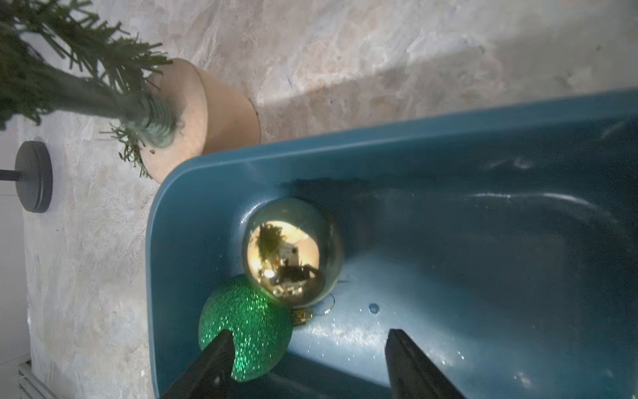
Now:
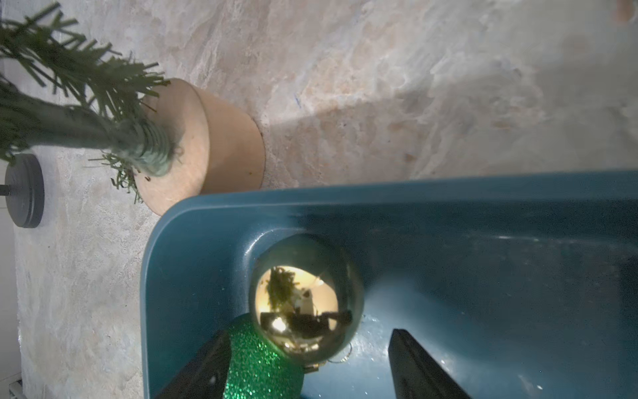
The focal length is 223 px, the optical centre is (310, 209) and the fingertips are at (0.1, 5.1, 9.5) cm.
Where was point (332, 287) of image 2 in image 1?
[315, 241]
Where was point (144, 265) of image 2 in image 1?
[148, 228]
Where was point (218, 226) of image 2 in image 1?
[216, 194]
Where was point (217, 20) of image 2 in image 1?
[216, 8]
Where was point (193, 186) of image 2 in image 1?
[193, 155]
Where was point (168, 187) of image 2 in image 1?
[171, 158]
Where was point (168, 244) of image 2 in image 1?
[170, 206]
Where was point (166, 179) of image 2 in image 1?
[169, 150]
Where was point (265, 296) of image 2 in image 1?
[256, 250]
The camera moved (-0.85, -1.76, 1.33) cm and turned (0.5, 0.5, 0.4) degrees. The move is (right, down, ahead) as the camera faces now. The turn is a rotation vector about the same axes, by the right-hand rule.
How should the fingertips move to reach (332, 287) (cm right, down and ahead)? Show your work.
Same point in image 1: (315, 241)
Lens distortion: small
Without the rotation = (315, 241) rotated by (-0.5, -0.5, -0.4) degrees = (313, 243)
Shift in y = 243 − 287 = -44 px
Pixels from centre = 243 − 209 = 34 px
Depth = (focal length × move down − pixels from centre × move ahead) ÷ shift = (223 × (-1.76) − 34 × 1.33) ÷ (-44) = (-392.48 − 45.22) ÷ (-44) = -437.7 ÷ (-44) = 9.9 cm
Right of the camera ≈ 1.0 cm
Down from the camera ≈ 3.2 cm
Offset = (right, down, depth) − fingertips = (1.0, 3.2, 9.9) − (0.1, 5.1, 9.5) = (0.9, -1.9, 0.4) cm
Between the fingers? maybe
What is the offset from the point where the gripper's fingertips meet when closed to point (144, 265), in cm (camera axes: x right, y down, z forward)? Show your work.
Same point in image 1: (148, 228)
Lens distortion: small
Without the rotation = (148, 228) rotated by (-0.5, -0.5, -0.4) degrees = (145, 231)
Shift in y = 231 − 265 = -34 px
Pixels from centre = 231 − 209 = 22 px
Depth = (focal length × move down − pixels from centre × move ahead) ÷ shift = (223 × (-1.76) − 22 × 1.33) ÷ (-34) = (-392.48 − 29.26) ÷ (-34) = -421.74 ÷ (-34) = 12.4 cm
Right of the camera ≈ -9.2 cm
Down from the camera ≈ 2.9 cm
Offset = (right, down, depth) − fingertips = (-9.2, 2.9, 12.4) − (0.1, 5.1, 9.5) = (-9.3, -2.2, 2.9) cm
Between the fingers? no
